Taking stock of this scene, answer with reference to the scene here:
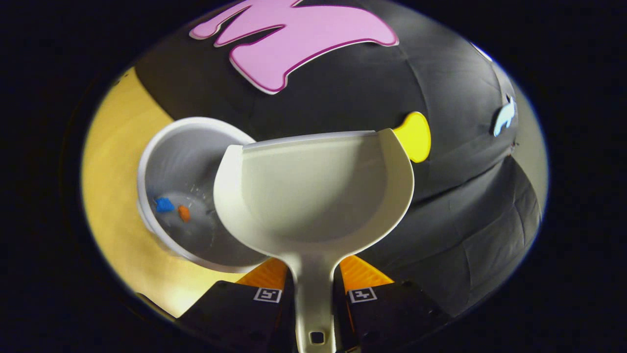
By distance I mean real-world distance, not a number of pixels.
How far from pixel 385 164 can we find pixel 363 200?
0.177 ft

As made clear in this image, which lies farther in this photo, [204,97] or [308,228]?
[204,97]

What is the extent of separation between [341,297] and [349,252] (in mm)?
46

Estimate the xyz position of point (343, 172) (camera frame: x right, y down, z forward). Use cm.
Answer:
(3.1, -1.0, 16.5)

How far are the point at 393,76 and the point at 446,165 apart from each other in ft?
1.338

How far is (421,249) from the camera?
0.488 meters

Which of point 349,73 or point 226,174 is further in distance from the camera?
point 349,73

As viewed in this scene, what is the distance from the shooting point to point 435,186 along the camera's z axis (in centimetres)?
47.1

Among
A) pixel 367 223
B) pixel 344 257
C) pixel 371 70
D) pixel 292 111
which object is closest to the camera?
pixel 344 257

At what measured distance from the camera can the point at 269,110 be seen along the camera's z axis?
0.315 m

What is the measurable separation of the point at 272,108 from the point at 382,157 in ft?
0.898

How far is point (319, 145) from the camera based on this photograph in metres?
0.175

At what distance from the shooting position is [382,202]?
0.489 feet

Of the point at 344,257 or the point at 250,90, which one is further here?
the point at 250,90

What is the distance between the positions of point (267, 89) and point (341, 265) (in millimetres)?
345

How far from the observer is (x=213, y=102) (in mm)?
278

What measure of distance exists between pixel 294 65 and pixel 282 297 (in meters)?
0.361

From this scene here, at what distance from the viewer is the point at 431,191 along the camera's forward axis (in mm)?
473

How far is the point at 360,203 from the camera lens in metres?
0.153

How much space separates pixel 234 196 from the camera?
0.158m

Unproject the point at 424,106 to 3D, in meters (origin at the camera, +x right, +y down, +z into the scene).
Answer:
(0.279, -0.211, 0.280)

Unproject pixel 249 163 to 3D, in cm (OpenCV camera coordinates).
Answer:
(-8.1, -2.4, 18.1)

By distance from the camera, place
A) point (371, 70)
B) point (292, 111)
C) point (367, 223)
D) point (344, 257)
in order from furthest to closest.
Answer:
point (292, 111) → point (371, 70) → point (367, 223) → point (344, 257)
